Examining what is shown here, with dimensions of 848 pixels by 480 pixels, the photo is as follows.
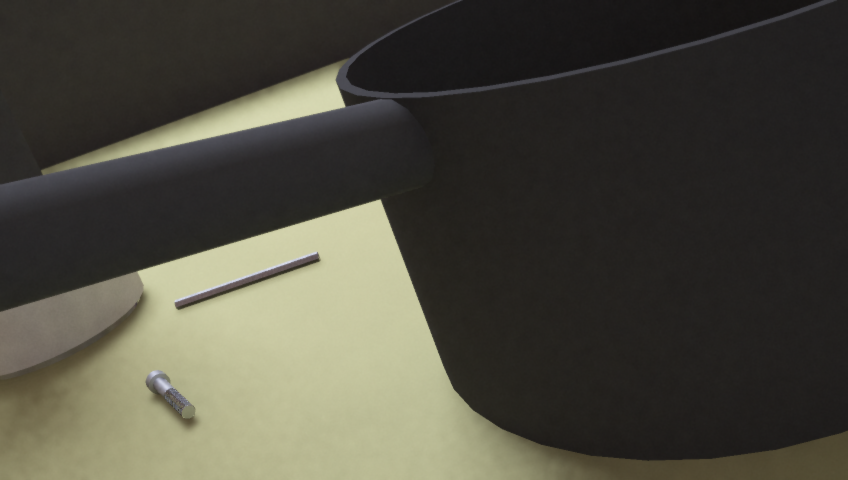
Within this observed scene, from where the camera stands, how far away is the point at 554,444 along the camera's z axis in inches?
8.59

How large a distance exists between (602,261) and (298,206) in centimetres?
6.4

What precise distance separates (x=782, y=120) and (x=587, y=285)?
51 millimetres

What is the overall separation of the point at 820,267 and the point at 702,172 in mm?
34

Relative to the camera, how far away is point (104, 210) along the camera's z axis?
0.510ft

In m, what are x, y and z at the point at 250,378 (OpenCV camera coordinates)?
(-0.061, 0.048, 0.303)

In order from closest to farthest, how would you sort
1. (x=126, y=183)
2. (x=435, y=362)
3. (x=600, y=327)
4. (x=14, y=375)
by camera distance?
1. (x=126, y=183)
2. (x=600, y=327)
3. (x=435, y=362)
4. (x=14, y=375)

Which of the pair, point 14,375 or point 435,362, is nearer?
point 435,362

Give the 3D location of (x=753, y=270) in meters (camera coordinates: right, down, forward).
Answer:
(0.067, 0.006, 0.177)

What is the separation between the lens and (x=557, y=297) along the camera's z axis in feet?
0.632

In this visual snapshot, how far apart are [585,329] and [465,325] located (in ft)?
0.121

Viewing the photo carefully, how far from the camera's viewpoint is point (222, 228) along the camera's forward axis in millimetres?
169

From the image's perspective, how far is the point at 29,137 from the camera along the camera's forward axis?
2.649ft

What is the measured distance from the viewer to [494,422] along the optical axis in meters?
0.235

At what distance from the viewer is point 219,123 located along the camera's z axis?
2.496 ft

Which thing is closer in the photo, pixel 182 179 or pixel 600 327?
pixel 182 179

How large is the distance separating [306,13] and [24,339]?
0.557 metres

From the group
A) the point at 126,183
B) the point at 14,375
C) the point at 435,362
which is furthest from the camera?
the point at 14,375

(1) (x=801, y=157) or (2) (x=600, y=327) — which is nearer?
(1) (x=801, y=157)

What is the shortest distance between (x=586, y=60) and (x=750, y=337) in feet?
0.544

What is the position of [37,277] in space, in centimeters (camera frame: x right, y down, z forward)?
(-6.7, 0.7, 15.1)

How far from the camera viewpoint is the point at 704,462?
0.198 meters

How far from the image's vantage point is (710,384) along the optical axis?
190 mm
